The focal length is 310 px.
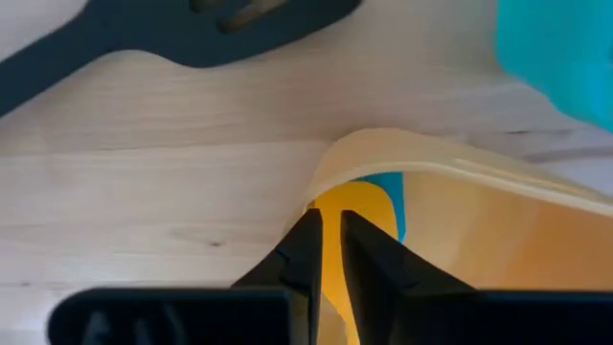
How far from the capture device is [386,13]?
132mm

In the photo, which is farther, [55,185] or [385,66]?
[55,185]

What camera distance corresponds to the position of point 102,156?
0.562ft

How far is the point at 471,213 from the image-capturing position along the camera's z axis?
0.17 m

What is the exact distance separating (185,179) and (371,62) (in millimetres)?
115

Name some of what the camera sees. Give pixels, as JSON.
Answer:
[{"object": "orange-headed spatula", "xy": [356, 203]}]

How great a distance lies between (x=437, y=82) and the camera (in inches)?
5.59

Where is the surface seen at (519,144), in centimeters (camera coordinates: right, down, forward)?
(10.5, -1.3, 15.1)

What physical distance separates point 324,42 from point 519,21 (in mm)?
80

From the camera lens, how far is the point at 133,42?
143 millimetres

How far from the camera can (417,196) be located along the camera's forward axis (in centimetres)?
16.3

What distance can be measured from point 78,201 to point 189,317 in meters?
0.20

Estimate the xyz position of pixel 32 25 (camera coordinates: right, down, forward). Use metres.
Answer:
(-0.128, -0.068, 0.145)

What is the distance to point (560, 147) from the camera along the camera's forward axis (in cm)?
15.0

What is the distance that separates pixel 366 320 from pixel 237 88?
0.378ft

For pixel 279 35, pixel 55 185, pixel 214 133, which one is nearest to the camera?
pixel 279 35

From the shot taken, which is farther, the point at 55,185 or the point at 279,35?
the point at 55,185

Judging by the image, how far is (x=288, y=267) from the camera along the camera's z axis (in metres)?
0.07
